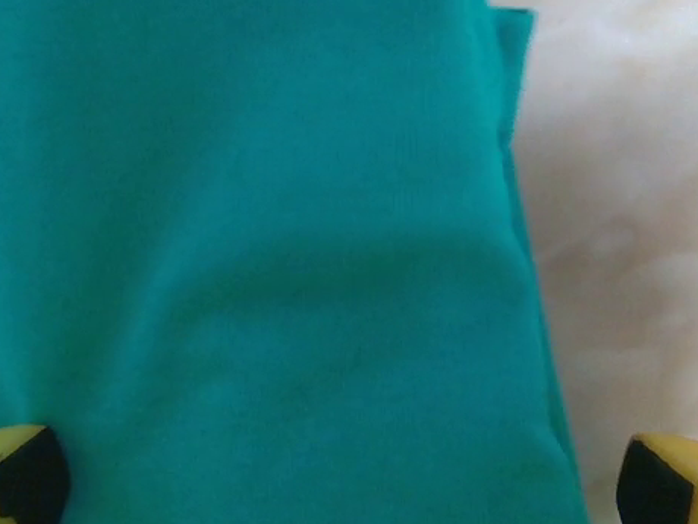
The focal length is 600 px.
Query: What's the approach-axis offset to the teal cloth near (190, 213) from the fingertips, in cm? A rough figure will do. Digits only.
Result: 2
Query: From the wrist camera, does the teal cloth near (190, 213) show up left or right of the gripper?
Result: left
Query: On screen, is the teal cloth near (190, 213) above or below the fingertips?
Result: above
